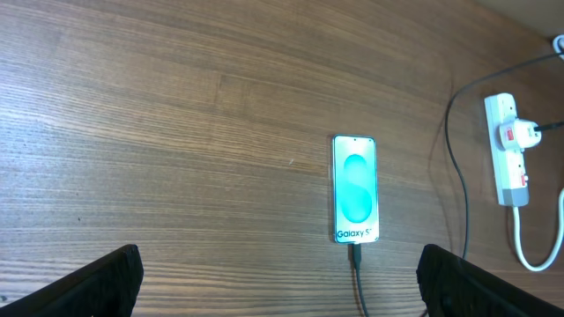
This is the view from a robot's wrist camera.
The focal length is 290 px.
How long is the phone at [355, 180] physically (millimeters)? 145 millimeters
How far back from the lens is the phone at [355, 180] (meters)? 0.393 meters
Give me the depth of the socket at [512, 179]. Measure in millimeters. 502 millimeters
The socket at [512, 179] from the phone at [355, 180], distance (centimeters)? 32.6 centimeters
